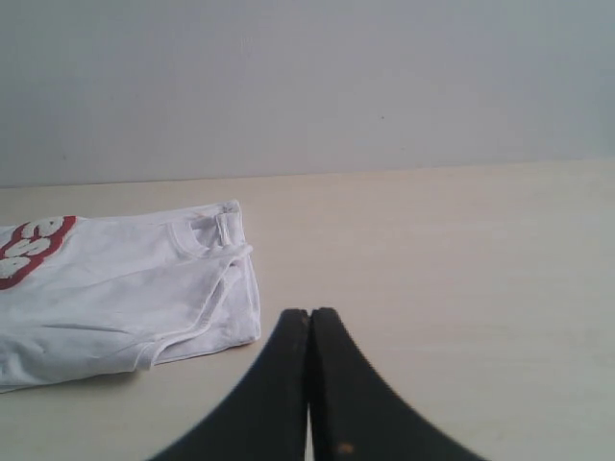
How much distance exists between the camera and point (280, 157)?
0.68 meters

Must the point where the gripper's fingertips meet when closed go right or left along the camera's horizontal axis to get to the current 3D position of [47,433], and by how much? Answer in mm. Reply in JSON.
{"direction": "left", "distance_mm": 178}

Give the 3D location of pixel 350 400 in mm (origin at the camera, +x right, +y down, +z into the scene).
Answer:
(7, 30, 76)

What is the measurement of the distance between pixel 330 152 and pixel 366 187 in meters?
0.08

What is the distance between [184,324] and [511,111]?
496 mm

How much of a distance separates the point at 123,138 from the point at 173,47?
155mm

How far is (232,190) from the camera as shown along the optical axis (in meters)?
0.65

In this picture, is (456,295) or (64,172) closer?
(456,295)

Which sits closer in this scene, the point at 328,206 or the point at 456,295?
the point at 456,295

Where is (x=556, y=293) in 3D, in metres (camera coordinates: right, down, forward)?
(0.225, 0.075, 0.428)

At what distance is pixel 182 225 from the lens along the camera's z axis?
21.88 inches

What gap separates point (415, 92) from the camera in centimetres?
62.2

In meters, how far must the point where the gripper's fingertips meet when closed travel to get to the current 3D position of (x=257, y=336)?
0.29

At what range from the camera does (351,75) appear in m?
0.61

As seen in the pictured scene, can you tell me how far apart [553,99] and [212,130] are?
0.46 meters

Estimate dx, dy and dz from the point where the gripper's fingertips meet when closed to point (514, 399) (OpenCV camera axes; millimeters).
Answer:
(143, 98, 212)

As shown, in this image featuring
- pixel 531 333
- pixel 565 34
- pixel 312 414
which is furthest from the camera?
pixel 565 34

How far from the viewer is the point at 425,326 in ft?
1.31

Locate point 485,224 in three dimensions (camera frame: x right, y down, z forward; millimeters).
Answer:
(203, 16, 538)

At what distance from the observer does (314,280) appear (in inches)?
18.02

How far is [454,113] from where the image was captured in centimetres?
63.8

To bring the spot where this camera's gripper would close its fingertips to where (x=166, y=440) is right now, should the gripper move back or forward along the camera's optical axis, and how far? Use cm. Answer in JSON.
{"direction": "forward", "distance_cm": 19.9}

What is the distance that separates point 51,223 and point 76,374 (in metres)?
0.24

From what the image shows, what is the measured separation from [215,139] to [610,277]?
1.620 feet

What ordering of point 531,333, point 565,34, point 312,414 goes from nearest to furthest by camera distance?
point 312,414
point 531,333
point 565,34

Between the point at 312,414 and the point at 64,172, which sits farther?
the point at 64,172

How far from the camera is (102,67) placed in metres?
0.61
